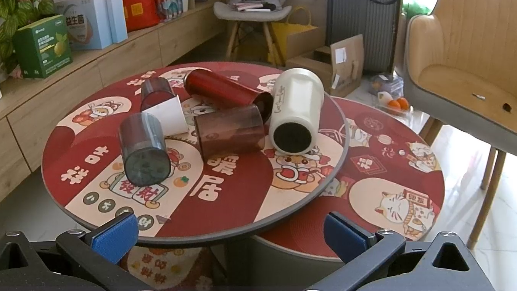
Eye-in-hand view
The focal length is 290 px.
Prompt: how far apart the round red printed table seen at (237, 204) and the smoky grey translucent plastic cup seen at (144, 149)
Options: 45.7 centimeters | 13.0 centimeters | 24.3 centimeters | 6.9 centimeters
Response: 13.0 centimeters

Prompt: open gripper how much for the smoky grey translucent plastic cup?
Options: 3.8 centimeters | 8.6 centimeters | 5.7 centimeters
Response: 5.7 centimeters

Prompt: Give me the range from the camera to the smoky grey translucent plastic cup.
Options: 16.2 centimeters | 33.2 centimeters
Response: 33.2 centimeters

